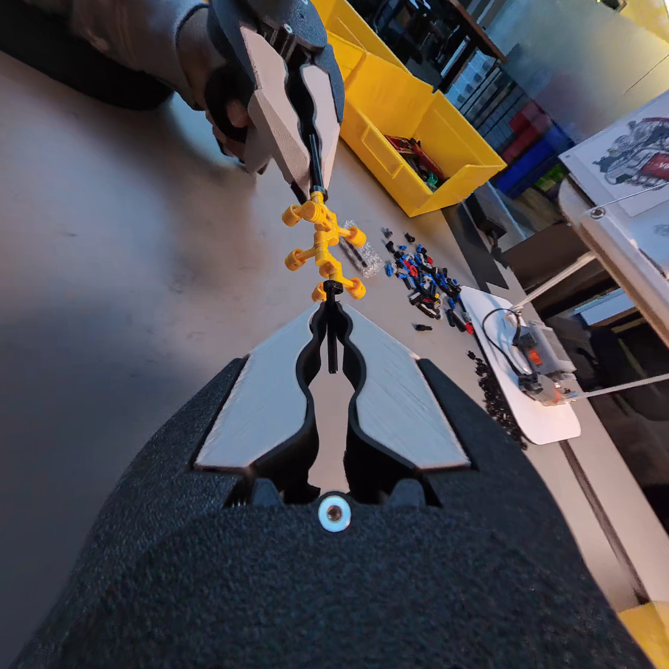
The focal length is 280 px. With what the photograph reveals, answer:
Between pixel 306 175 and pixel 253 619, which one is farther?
pixel 306 175

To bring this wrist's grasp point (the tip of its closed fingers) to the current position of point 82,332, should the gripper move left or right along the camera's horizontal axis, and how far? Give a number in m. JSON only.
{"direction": "left", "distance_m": 0.135}

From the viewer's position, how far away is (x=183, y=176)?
0.795ft

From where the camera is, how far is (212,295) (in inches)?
7.93

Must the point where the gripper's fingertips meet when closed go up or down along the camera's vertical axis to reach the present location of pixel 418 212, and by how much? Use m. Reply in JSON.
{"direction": "up", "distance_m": 0.180}

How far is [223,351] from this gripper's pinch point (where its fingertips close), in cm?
8.5

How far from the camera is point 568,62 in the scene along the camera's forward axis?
3511mm

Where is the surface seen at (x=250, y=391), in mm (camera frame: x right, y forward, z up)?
(-25, 83, -17)

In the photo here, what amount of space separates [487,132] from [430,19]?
2.325 meters

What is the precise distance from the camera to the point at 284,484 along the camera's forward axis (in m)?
0.073

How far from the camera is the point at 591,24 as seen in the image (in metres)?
3.339

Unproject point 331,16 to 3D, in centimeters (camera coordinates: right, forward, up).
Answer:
(-0.5, 52.1, 58.9)

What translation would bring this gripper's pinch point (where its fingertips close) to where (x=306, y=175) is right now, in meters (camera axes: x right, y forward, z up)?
(-0.017, 0.020, 0.084)

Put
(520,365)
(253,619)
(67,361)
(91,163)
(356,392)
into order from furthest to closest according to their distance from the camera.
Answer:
(520,365), (91,163), (67,361), (356,392), (253,619)

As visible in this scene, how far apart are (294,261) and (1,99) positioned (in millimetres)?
237

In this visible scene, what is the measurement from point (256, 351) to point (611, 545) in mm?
449

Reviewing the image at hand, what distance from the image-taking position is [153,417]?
0.488 feet

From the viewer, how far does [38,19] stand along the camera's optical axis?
210 mm

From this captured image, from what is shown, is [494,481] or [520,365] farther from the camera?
[520,365]

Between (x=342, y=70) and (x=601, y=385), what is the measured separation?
80.82 inches

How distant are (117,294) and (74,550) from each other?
127mm

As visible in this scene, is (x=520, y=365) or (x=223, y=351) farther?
(x=520, y=365)

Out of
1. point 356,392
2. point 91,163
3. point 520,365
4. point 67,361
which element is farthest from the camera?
point 520,365

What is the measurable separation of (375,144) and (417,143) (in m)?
0.272

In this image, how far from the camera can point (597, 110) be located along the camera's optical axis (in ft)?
10.671

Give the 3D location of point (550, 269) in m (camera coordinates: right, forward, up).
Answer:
(1.708, 2.225, 0.518)

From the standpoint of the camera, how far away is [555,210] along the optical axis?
4991 millimetres
